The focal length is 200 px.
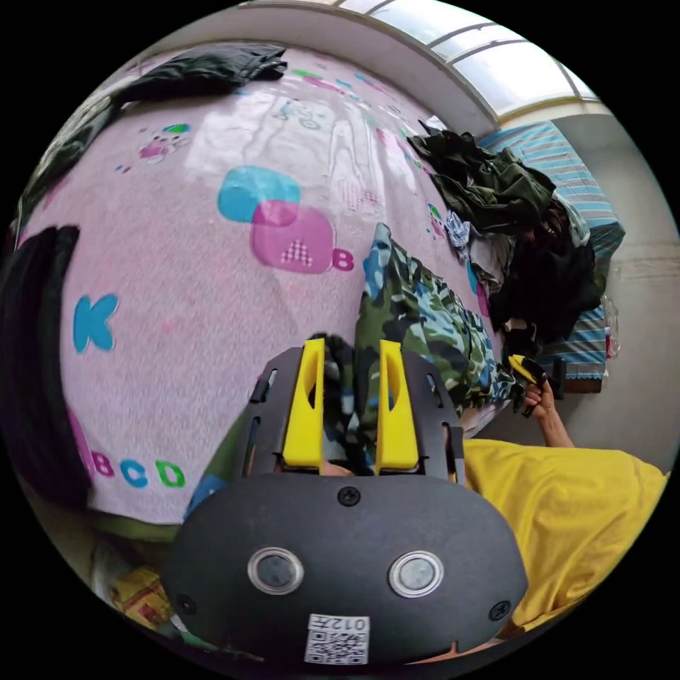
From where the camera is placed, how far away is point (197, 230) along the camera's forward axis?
0.623 feet

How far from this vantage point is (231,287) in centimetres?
21.0

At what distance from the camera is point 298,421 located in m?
0.074

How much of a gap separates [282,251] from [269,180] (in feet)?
0.417

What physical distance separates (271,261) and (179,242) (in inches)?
5.05

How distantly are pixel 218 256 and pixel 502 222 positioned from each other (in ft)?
2.658

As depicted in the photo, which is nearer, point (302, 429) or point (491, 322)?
point (302, 429)

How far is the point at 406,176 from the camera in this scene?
402 millimetres

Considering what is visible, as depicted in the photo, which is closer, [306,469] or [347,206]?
[306,469]

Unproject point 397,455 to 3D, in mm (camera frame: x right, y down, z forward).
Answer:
(19, 39, 63)

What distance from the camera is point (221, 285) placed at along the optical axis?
206 mm

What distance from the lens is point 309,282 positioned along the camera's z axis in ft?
0.853

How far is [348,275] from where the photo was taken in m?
0.291

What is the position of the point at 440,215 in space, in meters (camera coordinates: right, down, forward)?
(0.289, -0.382, 0.472)

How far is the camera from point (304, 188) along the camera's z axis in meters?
0.254

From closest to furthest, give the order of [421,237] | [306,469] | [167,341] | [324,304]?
[306,469] < [167,341] < [324,304] < [421,237]

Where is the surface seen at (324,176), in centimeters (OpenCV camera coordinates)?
(-3.3, -29.6, 27.2)

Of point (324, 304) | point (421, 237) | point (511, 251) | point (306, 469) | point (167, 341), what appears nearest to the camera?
point (306, 469)

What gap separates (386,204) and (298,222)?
0.678 feet

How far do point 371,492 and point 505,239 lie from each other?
0.879m

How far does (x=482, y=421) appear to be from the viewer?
53.7 centimetres

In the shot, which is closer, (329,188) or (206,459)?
(206,459)

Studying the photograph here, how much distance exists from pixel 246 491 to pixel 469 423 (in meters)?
0.620
